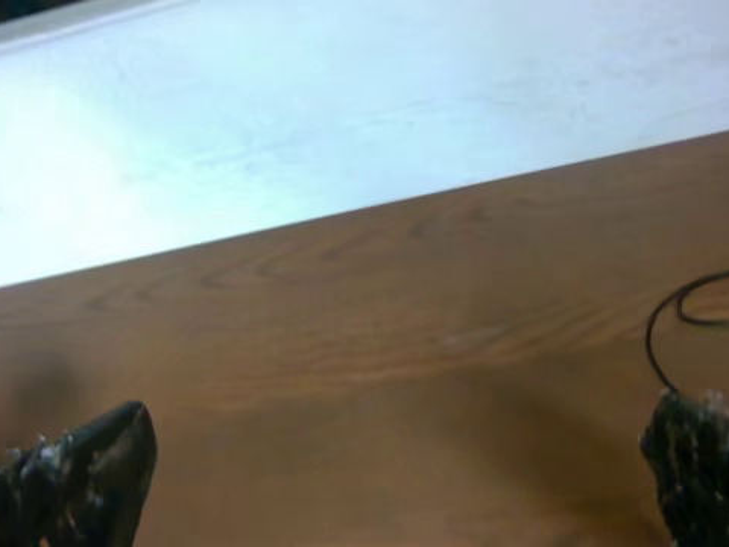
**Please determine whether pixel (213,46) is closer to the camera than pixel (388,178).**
Yes

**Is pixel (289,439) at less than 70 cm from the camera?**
Yes

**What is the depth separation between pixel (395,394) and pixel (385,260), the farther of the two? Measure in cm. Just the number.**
16.8

